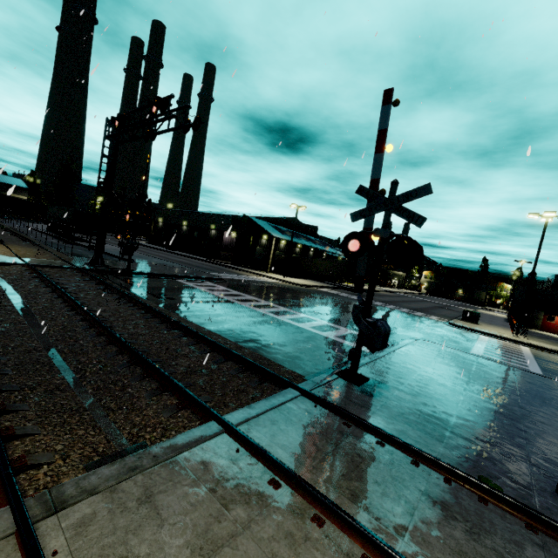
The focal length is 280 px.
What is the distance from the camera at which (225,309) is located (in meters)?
13.6

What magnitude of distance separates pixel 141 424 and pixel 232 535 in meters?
2.33

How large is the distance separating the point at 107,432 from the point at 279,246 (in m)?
47.0

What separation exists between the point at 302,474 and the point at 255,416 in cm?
132

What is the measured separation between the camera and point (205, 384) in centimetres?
578

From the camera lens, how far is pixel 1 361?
5258 millimetres

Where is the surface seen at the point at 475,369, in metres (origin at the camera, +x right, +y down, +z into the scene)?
(7.45, 3.42, 10.57)

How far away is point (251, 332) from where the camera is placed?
419 inches

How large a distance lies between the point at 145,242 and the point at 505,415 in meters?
68.2

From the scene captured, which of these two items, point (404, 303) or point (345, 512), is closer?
point (345, 512)

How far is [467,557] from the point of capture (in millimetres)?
2994

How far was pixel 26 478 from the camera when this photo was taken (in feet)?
10.1

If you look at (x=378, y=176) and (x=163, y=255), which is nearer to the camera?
(x=378, y=176)

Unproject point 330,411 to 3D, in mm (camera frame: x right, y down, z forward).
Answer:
(1013, 2580, 5449)

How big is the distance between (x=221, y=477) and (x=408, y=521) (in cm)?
228

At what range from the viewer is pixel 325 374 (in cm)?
720

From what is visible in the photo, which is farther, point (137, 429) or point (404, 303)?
point (404, 303)

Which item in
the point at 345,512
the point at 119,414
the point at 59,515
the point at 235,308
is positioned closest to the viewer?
the point at 59,515

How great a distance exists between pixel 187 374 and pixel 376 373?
5235mm

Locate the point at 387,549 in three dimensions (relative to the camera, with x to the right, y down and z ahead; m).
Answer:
(1.07, 2.67, 2.75)

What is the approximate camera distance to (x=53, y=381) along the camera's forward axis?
5.10 m

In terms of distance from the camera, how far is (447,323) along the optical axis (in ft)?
79.4

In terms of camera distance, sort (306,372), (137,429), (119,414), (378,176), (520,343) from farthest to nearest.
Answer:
(520,343) > (306,372) > (378,176) > (119,414) > (137,429)
